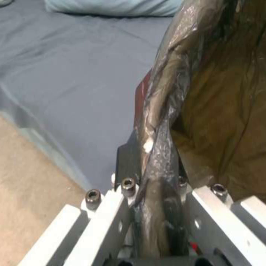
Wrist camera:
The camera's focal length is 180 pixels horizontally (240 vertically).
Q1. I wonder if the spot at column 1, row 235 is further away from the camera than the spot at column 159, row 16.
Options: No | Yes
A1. No

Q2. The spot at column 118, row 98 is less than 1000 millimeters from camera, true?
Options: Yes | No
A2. Yes

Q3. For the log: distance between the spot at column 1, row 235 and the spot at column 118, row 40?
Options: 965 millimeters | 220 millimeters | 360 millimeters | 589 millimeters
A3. 589 millimeters

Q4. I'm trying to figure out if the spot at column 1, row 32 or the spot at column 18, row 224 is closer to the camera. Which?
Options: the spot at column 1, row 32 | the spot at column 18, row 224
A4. the spot at column 18, row 224

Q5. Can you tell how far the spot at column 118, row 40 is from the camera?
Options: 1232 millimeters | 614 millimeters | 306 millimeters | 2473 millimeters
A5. 614 millimeters

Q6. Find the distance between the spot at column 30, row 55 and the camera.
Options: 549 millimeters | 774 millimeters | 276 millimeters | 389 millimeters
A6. 549 millimeters

